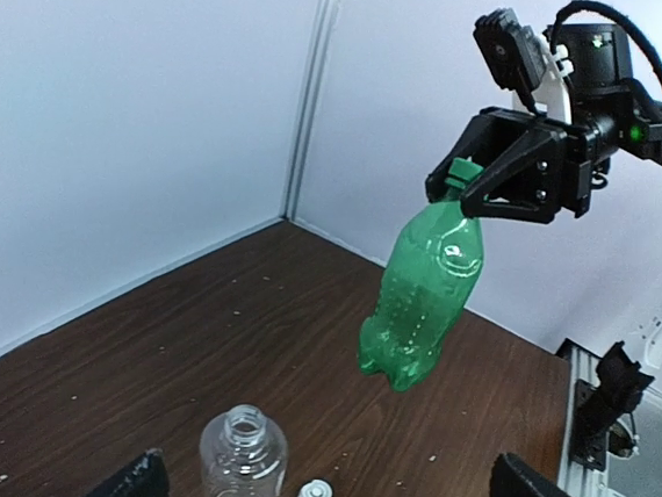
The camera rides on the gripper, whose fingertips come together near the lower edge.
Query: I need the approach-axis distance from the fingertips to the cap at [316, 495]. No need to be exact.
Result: 17 cm more.
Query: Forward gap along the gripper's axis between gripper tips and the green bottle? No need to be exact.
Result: Close to 15 cm.
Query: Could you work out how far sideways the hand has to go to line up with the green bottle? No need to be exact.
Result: Roughly 6 cm to the right.
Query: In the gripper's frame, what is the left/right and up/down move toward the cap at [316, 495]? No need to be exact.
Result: About 1 cm to the left and 26 cm down.
